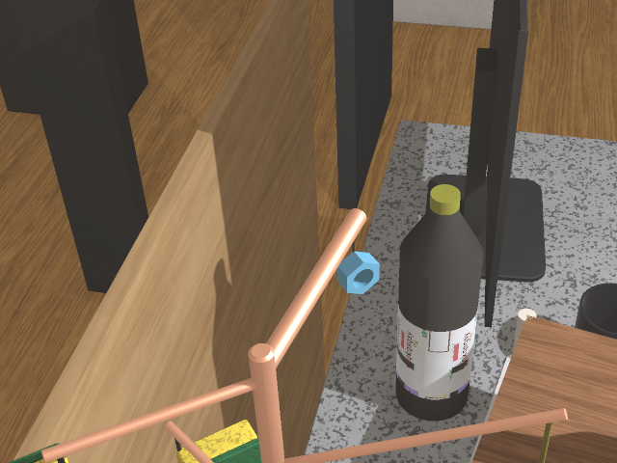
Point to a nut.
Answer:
[358,272]

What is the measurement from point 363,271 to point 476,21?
9.615ft

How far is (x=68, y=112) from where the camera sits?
2103 millimetres

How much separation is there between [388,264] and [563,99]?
1.947 metres

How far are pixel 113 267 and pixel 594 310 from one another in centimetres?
151.7

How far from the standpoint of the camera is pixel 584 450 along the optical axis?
0.892 m

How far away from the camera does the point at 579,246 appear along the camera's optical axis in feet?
4.401

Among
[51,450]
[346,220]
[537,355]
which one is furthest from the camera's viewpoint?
[537,355]

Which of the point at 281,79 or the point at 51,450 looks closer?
the point at 51,450

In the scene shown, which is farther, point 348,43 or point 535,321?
point 348,43

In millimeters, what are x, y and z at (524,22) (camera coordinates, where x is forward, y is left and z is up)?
(839, -192, 185)

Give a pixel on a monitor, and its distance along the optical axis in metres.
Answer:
[497, 159], 1.037 metres

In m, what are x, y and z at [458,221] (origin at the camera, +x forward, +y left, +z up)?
(0.962, -0.152, 0.010)

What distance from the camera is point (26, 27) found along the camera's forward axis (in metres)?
1.977

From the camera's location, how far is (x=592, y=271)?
130.2 centimetres

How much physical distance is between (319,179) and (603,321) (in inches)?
67.06

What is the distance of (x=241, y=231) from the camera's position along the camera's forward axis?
129.1 centimetres

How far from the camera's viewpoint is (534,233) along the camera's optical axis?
135.0 cm

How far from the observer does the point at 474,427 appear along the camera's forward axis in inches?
21.95
